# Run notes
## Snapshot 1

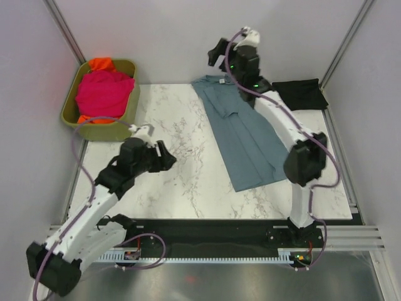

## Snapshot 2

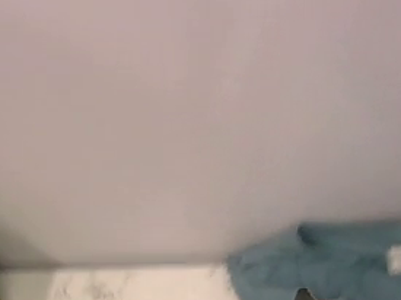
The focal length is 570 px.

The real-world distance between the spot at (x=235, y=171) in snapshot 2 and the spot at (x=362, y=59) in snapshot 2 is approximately 5.4 inches.
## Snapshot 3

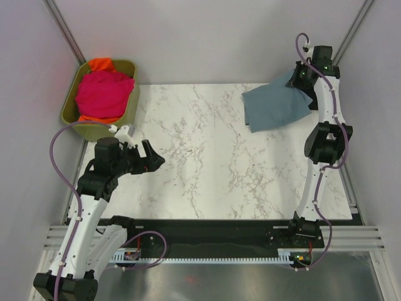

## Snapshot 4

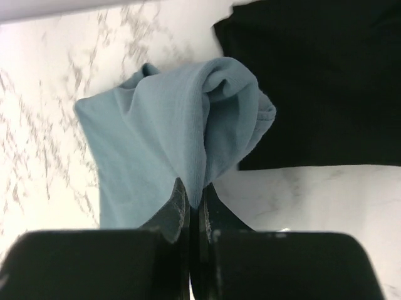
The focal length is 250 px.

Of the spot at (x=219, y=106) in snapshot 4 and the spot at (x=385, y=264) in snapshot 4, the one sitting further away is the spot at (x=385, y=264) in snapshot 4.
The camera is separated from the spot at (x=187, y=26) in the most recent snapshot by 11.4 inches.
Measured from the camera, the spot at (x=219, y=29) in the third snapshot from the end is 13.4 inches away.
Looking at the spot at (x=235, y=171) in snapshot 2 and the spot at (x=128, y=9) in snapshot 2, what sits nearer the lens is the spot at (x=128, y=9) in snapshot 2.
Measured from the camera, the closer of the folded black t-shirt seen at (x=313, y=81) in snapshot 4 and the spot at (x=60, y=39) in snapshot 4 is the folded black t-shirt seen at (x=313, y=81) in snapshot 4.
